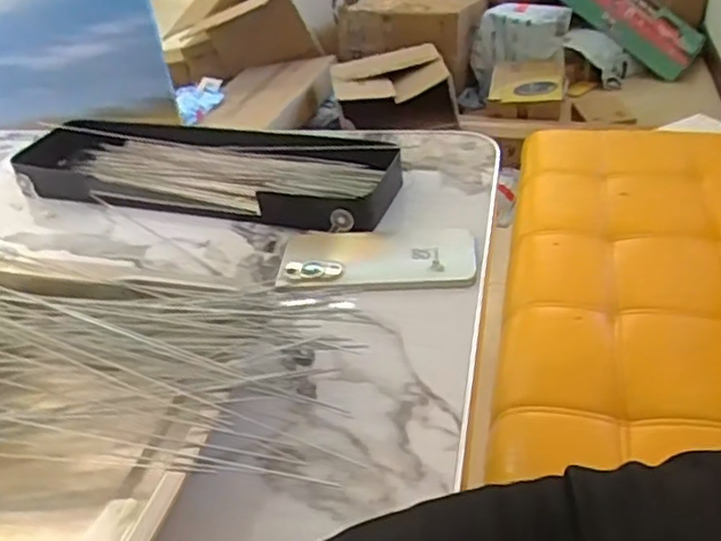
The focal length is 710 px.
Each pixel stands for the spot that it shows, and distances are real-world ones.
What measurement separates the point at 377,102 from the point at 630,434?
1.26 m

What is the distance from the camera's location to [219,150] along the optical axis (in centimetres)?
74.5

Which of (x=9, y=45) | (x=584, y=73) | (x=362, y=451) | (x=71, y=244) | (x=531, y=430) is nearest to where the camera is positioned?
(x=362, y=451)

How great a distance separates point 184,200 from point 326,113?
5.418 ft

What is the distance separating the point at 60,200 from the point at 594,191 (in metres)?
0.89

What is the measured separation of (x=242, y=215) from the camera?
66.9 cm

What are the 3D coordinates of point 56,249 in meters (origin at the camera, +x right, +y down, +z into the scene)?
(-0.276, -0.019, 0.655)

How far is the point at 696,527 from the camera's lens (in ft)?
1.06

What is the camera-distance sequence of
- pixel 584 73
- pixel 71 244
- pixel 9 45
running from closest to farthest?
pixel 71 244, pixel 9 45, pixel 584 73

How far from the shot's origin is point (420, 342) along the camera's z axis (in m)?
0.56

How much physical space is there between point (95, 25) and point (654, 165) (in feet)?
3.21

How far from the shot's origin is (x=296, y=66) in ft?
7.46

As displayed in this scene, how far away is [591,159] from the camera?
127.8cm

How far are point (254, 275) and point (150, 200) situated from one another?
0.18 meters

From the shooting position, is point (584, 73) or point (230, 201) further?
point (584, 73)

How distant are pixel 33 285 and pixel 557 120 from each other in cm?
201.5

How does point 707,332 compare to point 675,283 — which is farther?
point 675,283

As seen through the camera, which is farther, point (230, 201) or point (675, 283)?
point (675, 283)

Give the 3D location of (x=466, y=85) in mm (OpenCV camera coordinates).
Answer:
(400, -700, 2675)

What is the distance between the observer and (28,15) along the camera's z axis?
42.91 inches

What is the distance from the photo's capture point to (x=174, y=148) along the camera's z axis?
76.4cm

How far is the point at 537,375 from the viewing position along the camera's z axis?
3.017 feet

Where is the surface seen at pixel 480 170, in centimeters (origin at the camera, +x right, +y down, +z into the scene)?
(11.6, -9.7, 68.8)
